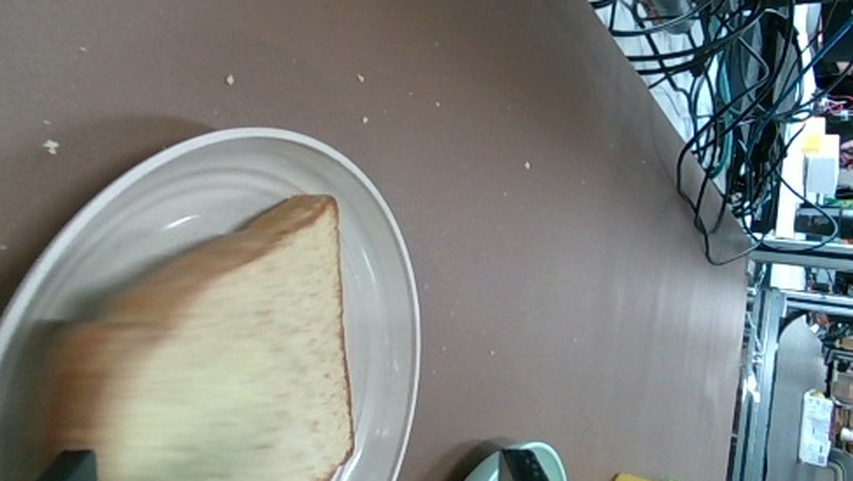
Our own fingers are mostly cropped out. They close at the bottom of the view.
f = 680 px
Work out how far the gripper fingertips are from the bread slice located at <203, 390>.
50 mm

